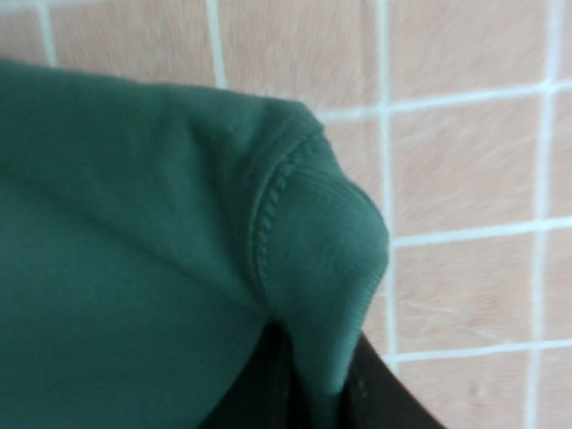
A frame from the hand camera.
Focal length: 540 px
Seen from the camera, the spot at (552,43) lies at a depth of 15 centimeters.
The 3D distance between the spot at (552,333) and the spot at (440,114) comes to 8 centimeters.
The straight-line distance between the spot at (101,183) and the spot at (495,236) is 11 centimeters.
The spot at (552,333) appears at a camera distance of 17 centimeters.
The real-world distance between the spot at (552,43) and the spot at (496,332) is approximately 9 centimeters.
